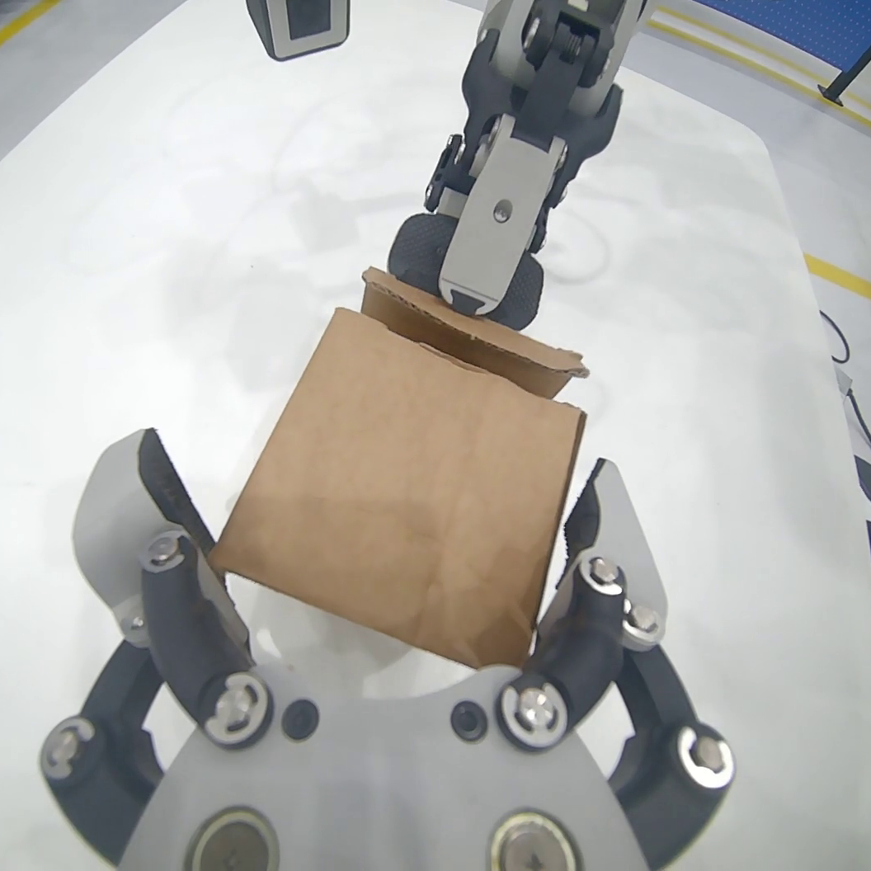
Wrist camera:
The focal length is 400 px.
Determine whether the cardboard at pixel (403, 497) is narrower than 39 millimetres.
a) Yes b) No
b
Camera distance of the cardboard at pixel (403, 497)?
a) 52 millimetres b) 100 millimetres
b
